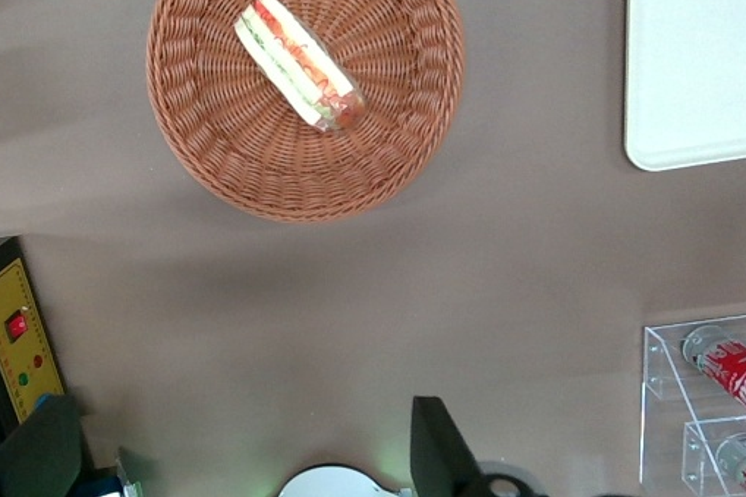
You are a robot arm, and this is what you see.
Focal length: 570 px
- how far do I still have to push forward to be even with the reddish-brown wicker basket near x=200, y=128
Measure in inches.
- around 16.9 inches
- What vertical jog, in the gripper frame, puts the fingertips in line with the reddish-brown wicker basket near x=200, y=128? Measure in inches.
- 3.1 inches up
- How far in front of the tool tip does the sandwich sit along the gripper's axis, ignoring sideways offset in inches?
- around 12.9 inches
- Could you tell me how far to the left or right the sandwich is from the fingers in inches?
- 0.8 inches right
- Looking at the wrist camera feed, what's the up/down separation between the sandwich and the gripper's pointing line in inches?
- 5.2 inches up
